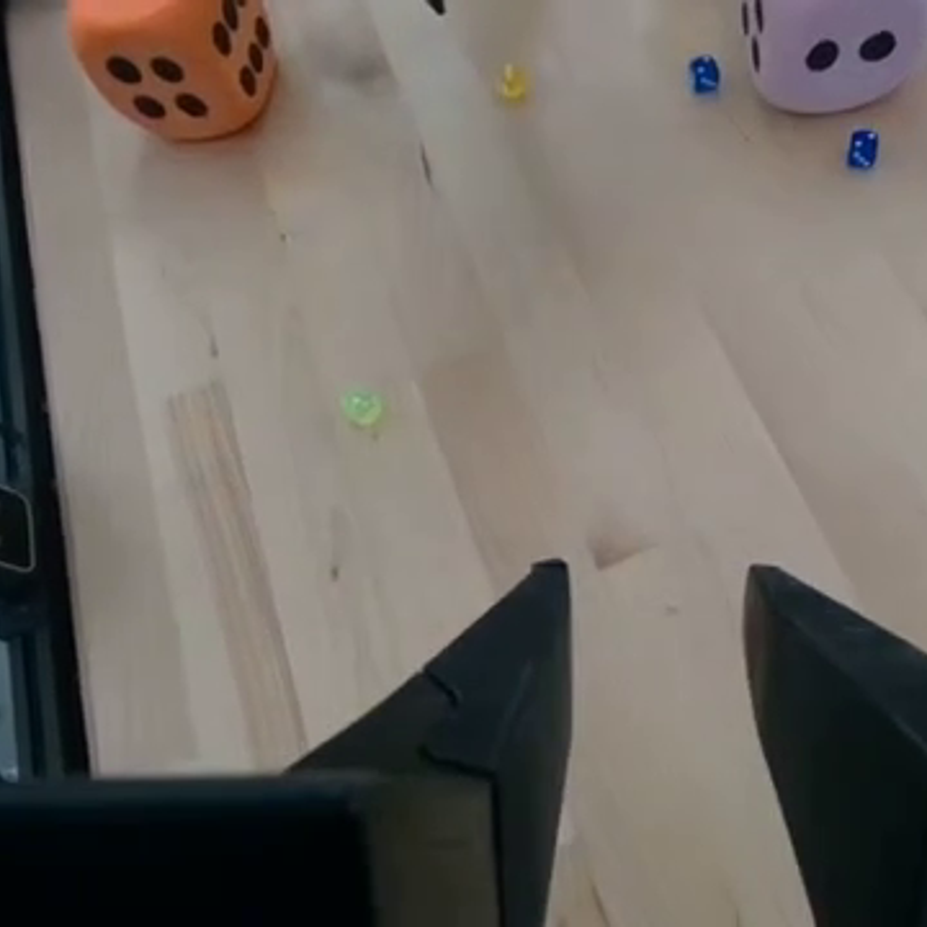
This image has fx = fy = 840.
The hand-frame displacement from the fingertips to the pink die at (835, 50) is 11.0cm to the right, 10.0cm up and 35.3cm forward.
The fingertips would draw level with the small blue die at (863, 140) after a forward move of 35.6cm.
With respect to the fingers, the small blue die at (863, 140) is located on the right.
